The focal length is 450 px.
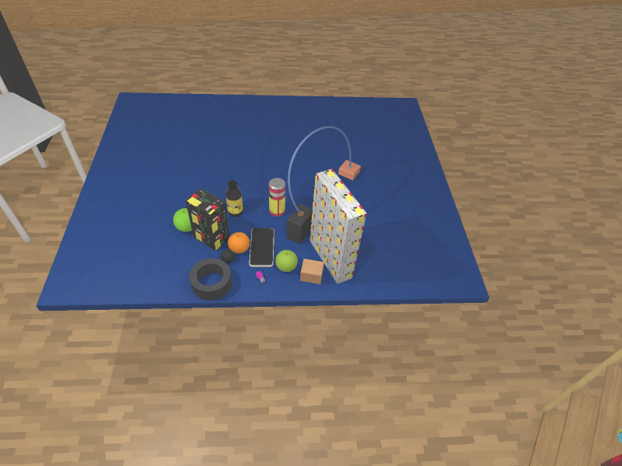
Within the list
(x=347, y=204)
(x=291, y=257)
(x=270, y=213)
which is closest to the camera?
(x=347, y=204)

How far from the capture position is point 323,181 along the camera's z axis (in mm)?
1201

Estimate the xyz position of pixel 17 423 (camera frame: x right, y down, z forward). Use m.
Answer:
(-1.063, 0.692, 1.618)

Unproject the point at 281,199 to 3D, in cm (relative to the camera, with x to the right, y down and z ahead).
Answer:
(-9.4, -10.9, 144.2)

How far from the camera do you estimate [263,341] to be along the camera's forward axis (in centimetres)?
188.2

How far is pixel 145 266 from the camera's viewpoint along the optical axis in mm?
1343

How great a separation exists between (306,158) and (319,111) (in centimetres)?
31.7

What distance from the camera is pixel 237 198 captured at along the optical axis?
143.0cm

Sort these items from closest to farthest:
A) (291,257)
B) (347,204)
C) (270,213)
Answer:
(347,204)
(291,257)
(270,213)

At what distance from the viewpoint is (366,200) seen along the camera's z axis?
5.170ft

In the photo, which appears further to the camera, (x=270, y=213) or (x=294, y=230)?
(x=270, y=213)

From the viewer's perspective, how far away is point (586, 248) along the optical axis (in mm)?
2323

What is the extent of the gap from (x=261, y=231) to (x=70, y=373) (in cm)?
100.4

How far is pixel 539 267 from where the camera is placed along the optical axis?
2.225m

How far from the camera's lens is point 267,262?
4.488ft

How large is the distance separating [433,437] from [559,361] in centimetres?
67.9

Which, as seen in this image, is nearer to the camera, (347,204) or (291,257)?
(347,204)

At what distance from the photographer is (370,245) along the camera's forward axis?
144.4 centimetres

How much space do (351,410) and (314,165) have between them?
951 millimetres

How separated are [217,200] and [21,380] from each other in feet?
3.769

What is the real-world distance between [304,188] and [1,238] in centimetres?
157.3

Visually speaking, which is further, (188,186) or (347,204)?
(188,186)

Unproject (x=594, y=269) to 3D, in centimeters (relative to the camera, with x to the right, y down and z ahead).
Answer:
(141.9, 18.5, 223.6)
